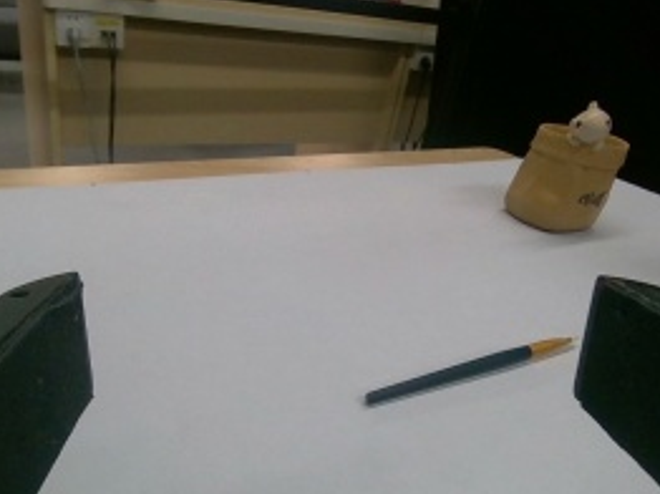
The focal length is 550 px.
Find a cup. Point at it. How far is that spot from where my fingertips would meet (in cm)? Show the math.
Where the fingertips would meet: at (323, 328), depth ~ 11.4 cm
Cup: at (565, 180), depth ~ 44.8 cm
Forward = object depth - fingertip depth = 44.8 - 11.4 = 33.4 cm
Right of the fingertips ~ 22.8 cm
Down from the fingertips ~ -10.0 cm
Straight-line distance = sqrt(forward**2 + right**2 + down**2) = sqrt(33.4**2 + 22.8**2 + (-10.0)**2) = 41.7 cm
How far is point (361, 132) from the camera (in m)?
2.00
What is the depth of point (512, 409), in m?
0.26
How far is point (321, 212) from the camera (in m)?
0.44
